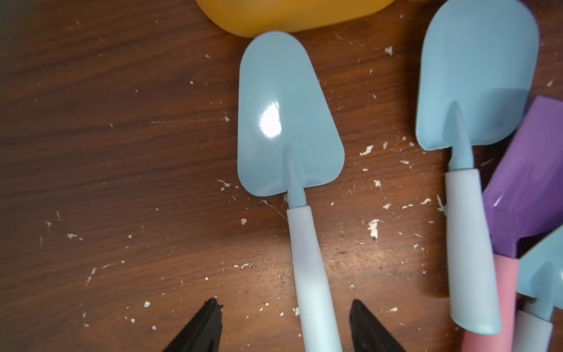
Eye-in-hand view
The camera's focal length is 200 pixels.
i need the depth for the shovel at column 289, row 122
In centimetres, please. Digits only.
13.3

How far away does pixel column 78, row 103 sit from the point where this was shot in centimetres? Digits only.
13.9

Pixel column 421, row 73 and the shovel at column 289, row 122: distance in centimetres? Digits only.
9.0

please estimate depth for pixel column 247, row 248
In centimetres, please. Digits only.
15.3

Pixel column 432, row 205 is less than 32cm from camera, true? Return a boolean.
true

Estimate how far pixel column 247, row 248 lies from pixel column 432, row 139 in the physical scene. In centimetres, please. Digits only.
15.4

